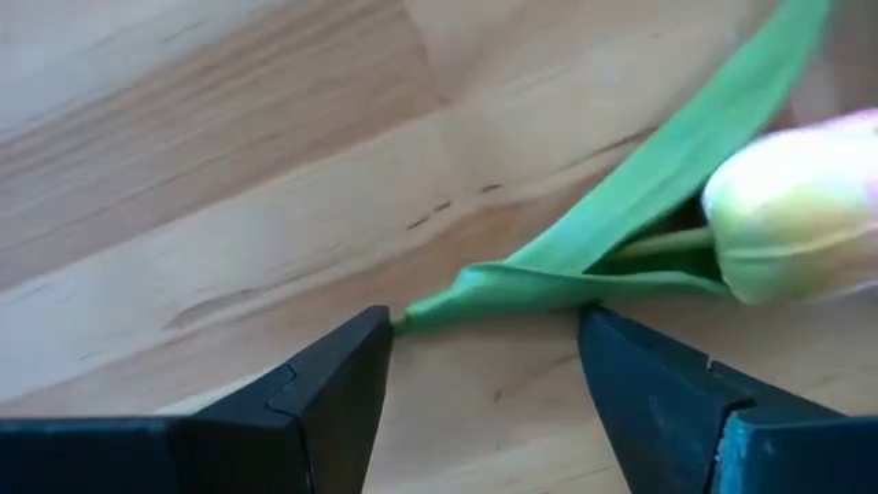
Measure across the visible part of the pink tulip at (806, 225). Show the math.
Physical size ≈ 3.4 cm
Edge pixels: (783, 131), (823, 294)
Size in pixels = √((823 − 783)² + (294 − 131)²) = 168 px
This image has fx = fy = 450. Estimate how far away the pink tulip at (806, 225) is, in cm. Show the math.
Depth = focal length × physical size / size in pixels = 450 × 3.4 / 168 = 9.1 cm
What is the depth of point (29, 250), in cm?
11.5
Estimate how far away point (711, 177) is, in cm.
9.6
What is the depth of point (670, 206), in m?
0.10
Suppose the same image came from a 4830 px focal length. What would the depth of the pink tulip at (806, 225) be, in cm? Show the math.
Depth = focal length × physical size / size in pixels = 4830 × 3.4 / 168 = 97.8 cm
